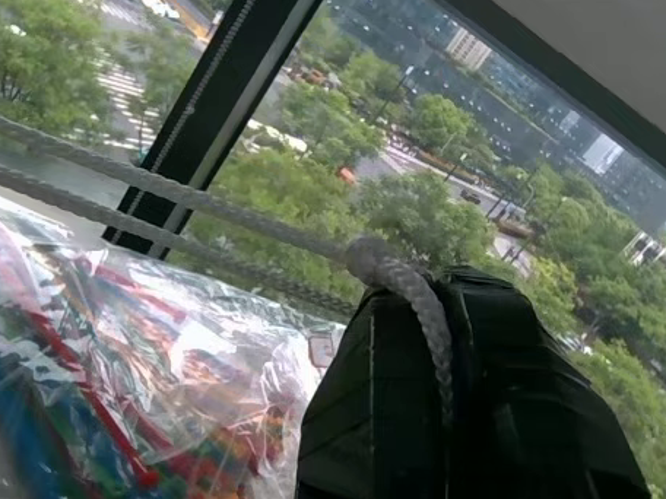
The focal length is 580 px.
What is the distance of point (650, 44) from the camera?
47.9cm

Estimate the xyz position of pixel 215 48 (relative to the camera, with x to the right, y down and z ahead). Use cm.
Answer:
(-11.4, -19.4, 55.5)

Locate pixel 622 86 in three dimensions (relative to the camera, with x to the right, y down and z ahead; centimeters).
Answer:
(25.5, -14.4, 49.3)

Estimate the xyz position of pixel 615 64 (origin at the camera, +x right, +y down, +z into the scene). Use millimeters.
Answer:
(246, -162, 487)

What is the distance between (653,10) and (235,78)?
0.386 metres

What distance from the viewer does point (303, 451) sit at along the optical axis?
2.81 inches

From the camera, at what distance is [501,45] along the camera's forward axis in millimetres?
526

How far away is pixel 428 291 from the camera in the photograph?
75 mm

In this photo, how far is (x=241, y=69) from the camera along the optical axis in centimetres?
56.7

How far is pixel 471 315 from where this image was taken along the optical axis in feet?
0.232

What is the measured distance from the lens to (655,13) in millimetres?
470

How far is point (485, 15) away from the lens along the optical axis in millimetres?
483

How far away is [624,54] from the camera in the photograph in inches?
19.04
